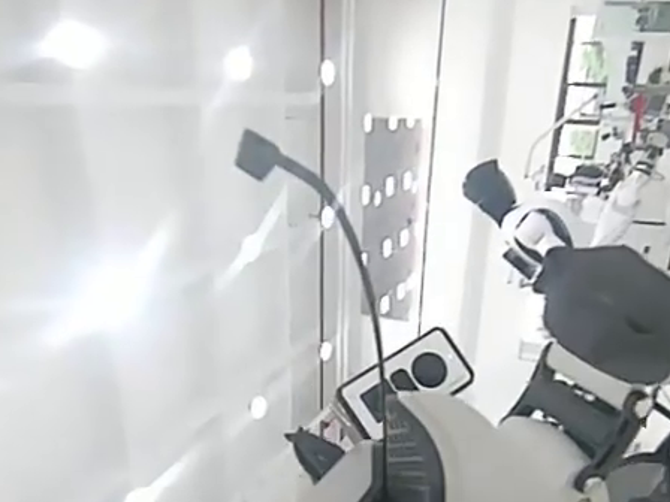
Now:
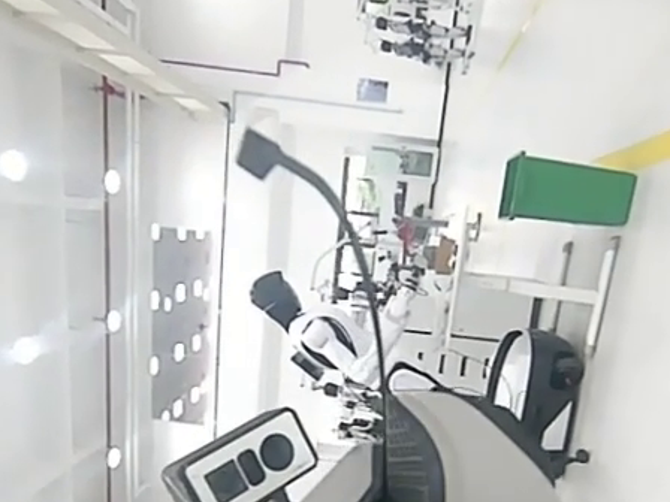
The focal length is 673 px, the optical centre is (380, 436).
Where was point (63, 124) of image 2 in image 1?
[283, 16]
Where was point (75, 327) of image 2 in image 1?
[293, 225]
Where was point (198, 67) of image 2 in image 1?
out of view
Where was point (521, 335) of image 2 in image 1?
out of view
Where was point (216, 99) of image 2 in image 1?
out of view
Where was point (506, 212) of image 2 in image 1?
out of view
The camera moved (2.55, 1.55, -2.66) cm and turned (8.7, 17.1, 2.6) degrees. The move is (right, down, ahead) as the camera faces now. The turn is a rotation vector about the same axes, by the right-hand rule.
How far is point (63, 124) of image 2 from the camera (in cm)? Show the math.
Same point in image 1: (283, 16)
Lens distortion: small
Corrected for the turn = (283, 16) rotated by (-8.7, -17.1, -2.6) degrees = (61, 125)
Disparity in x = 61 - 63 = -2 px, too small to triangulate
Depth by eye ≈ 627.0 cm
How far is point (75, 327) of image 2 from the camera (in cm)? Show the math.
Same point in image 1: (293, 225)
Lens distortion: small
Corrected for the turn = (293, 225) rotated by (-8.7, -17.1, -2.6) degrees = (73, 329)
Disparity in x = 73 - 75 = -2 px, too small to triangulate
Depth by eye ≈ 667.8 cm
